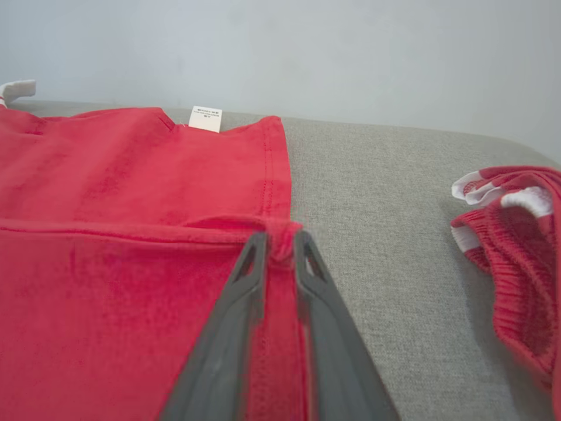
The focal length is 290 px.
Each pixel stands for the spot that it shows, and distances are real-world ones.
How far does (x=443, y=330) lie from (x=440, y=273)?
1.36 inches

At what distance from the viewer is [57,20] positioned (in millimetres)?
400

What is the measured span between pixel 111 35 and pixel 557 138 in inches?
26.92

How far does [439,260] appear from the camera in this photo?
0.525 ft

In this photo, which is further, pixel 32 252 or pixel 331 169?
pixel 331 169

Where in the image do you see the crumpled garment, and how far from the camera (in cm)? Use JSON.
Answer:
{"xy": [558, 264], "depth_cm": 10.0}

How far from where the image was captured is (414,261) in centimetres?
15.9

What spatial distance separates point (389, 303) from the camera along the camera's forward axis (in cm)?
13.8

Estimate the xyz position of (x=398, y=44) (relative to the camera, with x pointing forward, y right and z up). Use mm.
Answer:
(380, 155, 217)

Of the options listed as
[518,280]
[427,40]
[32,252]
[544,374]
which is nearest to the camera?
[544,374]

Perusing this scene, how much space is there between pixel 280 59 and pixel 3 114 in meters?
0.312

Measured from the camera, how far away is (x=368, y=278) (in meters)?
0.148

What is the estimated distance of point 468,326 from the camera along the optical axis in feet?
0.428

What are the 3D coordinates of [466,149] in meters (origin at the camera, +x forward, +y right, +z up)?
(0.278, 0.183, 0.061)

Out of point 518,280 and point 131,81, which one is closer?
point 518,280

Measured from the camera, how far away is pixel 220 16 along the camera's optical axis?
38.2cm

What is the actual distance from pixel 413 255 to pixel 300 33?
34.4 centimetres

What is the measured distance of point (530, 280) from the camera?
0.378 ft
